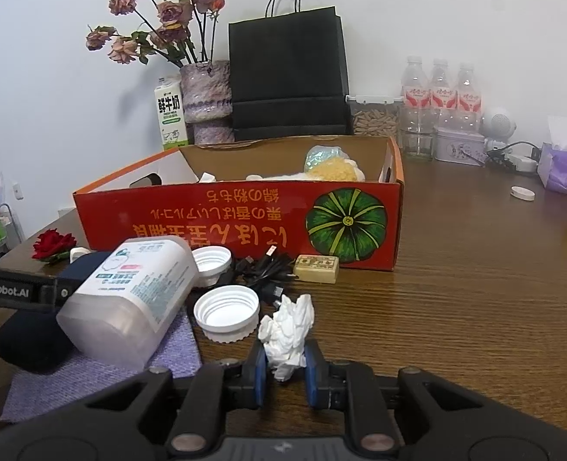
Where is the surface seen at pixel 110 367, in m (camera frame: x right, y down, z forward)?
(-0.104, 0.078, 0.159)

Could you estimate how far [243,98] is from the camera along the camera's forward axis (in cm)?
67.8

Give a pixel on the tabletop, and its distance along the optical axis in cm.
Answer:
[478, 314], 18.1 cm

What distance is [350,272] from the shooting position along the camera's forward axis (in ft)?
0.788

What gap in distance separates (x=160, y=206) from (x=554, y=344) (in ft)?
1.048

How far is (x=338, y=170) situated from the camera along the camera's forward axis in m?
0.297

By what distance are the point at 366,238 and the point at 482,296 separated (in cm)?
9.8

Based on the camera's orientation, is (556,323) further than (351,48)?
No

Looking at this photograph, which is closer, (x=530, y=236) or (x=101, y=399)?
(x=101, y=399)

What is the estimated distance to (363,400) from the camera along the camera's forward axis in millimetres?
68

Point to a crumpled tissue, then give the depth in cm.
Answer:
[287, 335], 12.6 cm

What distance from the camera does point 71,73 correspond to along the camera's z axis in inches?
34.73

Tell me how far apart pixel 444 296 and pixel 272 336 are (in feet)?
0.462

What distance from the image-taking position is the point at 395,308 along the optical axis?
197 mm

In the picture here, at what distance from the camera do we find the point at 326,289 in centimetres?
22.4

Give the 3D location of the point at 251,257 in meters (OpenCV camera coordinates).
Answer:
(-0.026, 0.022, 0.264)

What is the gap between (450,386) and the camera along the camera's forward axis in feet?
0.234

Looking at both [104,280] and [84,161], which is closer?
[104,280]

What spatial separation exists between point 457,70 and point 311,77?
34.0 centimetres
